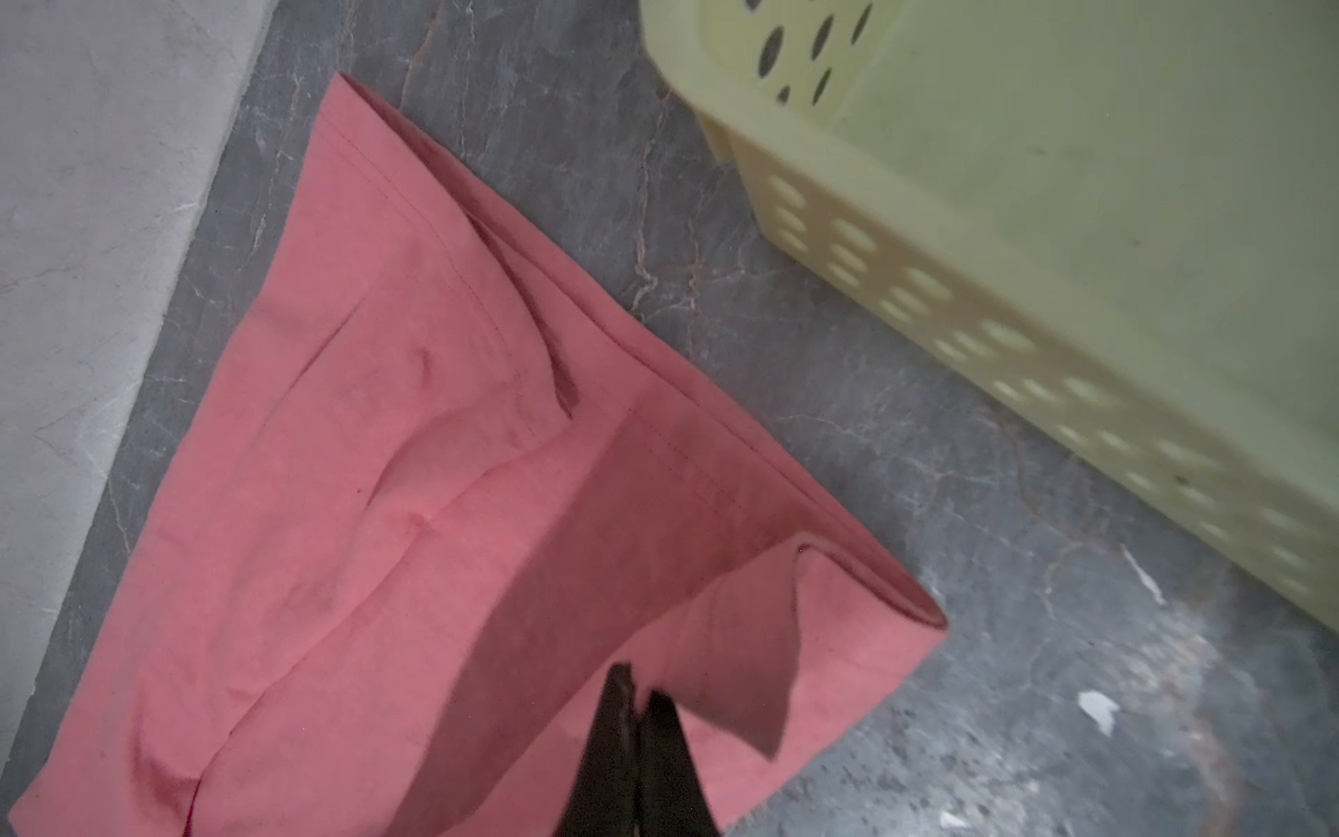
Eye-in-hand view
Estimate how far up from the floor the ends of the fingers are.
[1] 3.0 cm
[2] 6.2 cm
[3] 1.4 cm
[2] 6.2 cm
